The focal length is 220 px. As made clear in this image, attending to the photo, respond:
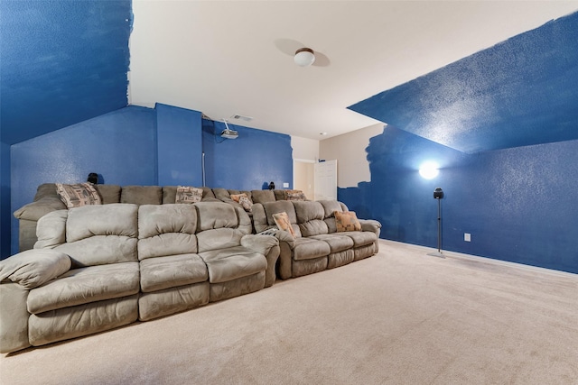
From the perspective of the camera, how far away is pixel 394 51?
2.42m

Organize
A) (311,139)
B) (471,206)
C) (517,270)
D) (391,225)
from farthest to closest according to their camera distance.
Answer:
(311,139) → (391,225) → (471,206) → (517,270)

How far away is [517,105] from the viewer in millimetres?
2645

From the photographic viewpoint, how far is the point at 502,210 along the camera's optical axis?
3352 millimetres

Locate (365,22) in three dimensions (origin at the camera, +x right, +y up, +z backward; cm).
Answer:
(68, 153, -200)

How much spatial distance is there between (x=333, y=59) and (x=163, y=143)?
3279mm

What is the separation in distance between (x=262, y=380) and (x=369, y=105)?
13.1 ft

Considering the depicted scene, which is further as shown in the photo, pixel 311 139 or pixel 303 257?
pixel 311 139

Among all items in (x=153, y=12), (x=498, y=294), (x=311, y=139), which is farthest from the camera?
(x=311, y=139)

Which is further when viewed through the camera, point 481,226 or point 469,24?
point 481,226

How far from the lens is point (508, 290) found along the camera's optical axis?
7.87ft

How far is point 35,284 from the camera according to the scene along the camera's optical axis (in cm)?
144

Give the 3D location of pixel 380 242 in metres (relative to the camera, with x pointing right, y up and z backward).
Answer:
(2.00, -1.09, -4.88)

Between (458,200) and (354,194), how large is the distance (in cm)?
226

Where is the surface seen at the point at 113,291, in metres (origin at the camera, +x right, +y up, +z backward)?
(-1.29, -0.73, -1.64)

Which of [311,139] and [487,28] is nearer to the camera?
[487,28]

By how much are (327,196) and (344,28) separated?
15.0ft

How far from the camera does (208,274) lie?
2035 mm

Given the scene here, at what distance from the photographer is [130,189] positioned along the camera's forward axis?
345cm

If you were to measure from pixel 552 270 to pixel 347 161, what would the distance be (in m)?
3.96

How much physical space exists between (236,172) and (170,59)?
293cm

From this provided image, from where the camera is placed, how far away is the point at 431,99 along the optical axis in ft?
10.3

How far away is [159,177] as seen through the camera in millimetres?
4102
